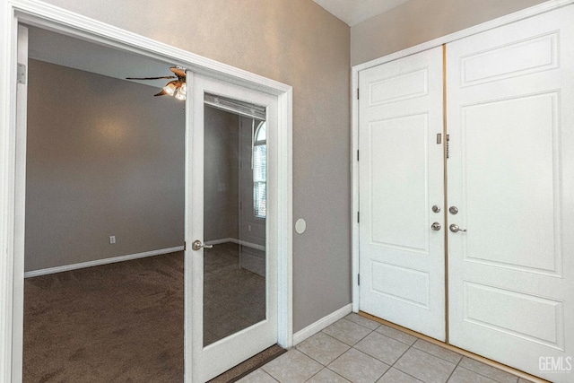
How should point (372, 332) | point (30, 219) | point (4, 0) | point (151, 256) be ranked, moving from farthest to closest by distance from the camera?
point (151, 256)
point (30, 219)
point (372, 332)
point (4, 0)

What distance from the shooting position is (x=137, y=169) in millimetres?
4969

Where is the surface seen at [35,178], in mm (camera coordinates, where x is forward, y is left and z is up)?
(3977, 3674, 183)

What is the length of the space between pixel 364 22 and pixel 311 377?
323 cm

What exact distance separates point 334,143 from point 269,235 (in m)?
1.16

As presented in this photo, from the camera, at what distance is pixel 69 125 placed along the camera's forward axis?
4219mm

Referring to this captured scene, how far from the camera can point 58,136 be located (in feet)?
13.6

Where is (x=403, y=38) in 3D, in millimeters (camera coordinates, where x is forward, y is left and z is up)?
(2518, -1074, 1418)

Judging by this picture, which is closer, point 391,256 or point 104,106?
point 391,256

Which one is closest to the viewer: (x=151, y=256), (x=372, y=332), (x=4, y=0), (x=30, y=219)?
(x=4, y=0)

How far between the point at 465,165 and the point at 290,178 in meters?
1.42

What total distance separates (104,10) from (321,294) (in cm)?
261

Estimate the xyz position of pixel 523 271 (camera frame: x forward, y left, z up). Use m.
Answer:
(1.95, -1.69, -0.57)

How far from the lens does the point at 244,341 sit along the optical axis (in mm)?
2131

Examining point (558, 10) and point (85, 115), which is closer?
point (558, 10)

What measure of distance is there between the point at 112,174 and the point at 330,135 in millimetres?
3942

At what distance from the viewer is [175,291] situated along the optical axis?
353 cm

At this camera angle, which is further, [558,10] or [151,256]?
[151,256]

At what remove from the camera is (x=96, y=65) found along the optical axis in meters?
4.11

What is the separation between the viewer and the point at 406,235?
2.53 meters

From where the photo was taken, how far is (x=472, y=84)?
2.15m

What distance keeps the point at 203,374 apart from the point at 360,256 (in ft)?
5.82

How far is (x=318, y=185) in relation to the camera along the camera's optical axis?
259 centimetres
